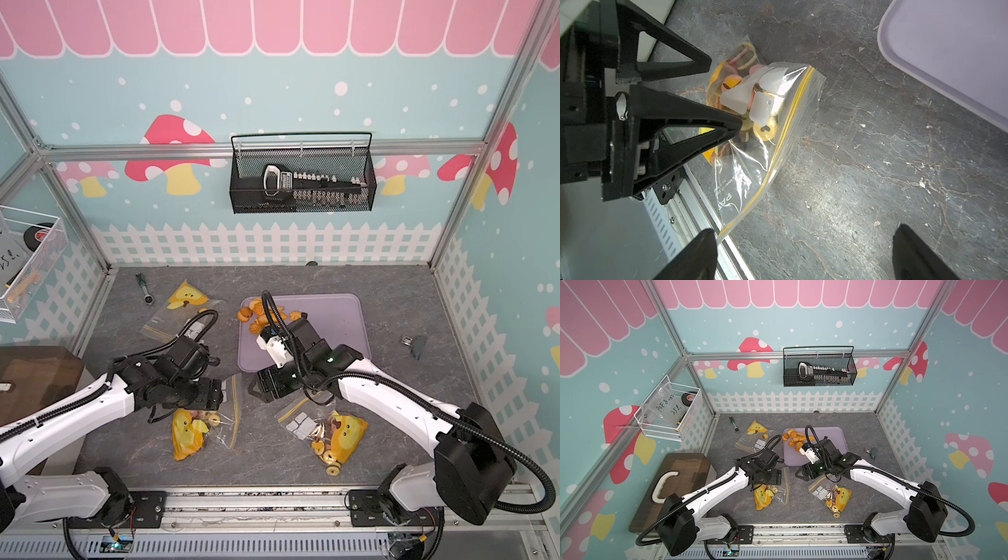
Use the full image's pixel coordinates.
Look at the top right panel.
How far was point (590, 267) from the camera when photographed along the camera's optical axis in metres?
0.544

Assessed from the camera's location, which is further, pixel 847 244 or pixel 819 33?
pixel 819 33

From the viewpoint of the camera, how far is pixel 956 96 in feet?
0.584

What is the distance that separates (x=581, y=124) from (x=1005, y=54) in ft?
0.961

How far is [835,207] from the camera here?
0.237m

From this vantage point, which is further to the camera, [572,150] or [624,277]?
[624,277]

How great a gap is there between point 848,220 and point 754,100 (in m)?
0.147

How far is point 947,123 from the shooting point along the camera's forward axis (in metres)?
0.182

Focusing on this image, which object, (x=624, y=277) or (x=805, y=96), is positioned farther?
(x=624, y=277)

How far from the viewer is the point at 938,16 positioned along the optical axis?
0.599ft

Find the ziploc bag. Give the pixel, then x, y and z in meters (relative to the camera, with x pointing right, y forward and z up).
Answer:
[764,106], at (-0.017, 0.193, 0.028)

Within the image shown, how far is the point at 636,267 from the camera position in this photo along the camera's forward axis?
44.1 cm

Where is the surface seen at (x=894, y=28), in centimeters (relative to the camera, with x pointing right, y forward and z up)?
(10.9, 20.3, 10.3)

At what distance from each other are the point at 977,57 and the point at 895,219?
0.149 m

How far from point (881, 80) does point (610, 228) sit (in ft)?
1.913

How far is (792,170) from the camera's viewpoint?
26.7cm

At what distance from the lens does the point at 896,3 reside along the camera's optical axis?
0.197 meters

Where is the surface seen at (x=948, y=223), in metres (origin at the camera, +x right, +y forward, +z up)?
(0.140, 0.182, -0.065)
